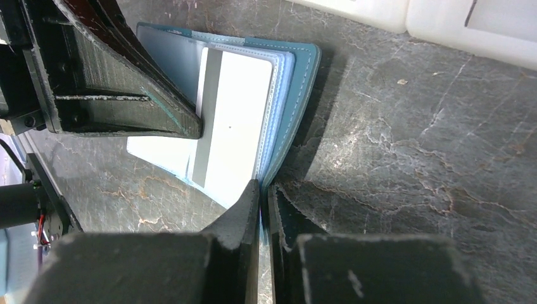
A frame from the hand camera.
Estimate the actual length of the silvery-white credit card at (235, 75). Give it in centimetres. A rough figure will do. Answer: ~9 cm
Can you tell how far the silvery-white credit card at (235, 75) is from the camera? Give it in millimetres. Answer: ~151 mm
